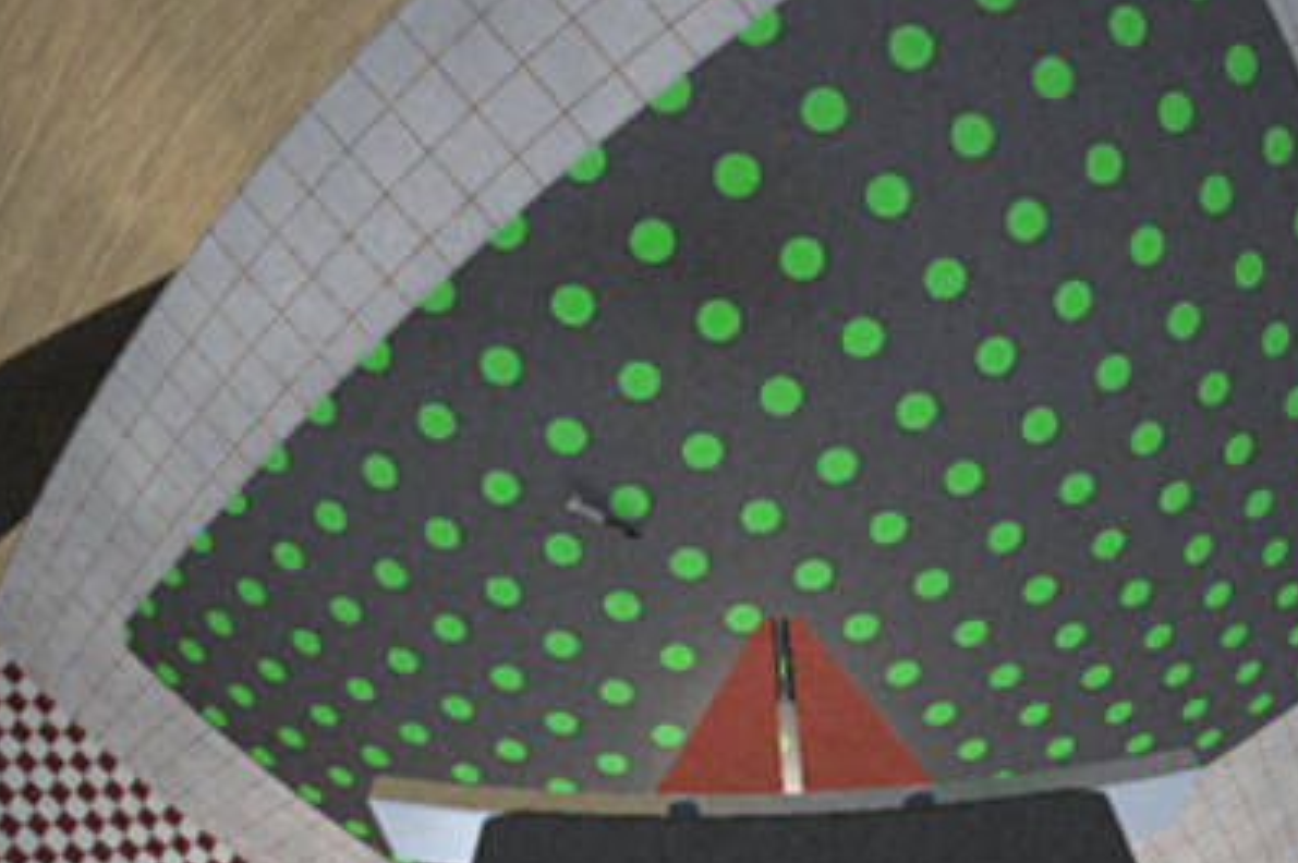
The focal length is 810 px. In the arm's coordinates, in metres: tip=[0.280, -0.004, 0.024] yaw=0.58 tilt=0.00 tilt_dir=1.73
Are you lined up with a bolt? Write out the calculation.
Bolt: at (603, 518)
Going straight down, the gripper lands at: (760, 438)
Offset right in the image ≈ -0.050 m
Offset up in the image ≈ -0.025 m
Image right, in the arm's axes = (cos(yaw), sin(yaw)) = (cos(0.58), sin(0.58)) = (0.836, 0.548)
Image up, in the arm's axes = (-sin(yaw), cos(yaw)) = (-0.548, 0.836)
Move = offset right × image right + offset up × image up = -0.050 × (0.836, 0.548) + (-0.025) × (-0.548, 0.836) = (-0.028, -0.048) m
Goal = tip + move = (0.280, -0.004) + (-0.028, -0.048) = (0.252, -0.052) m
Length of the move = √((-0.028)² + (-0.048)²) = 0.056 m
Lined up (within 0.02 m)? 0.056 ≥ 0.02, so no
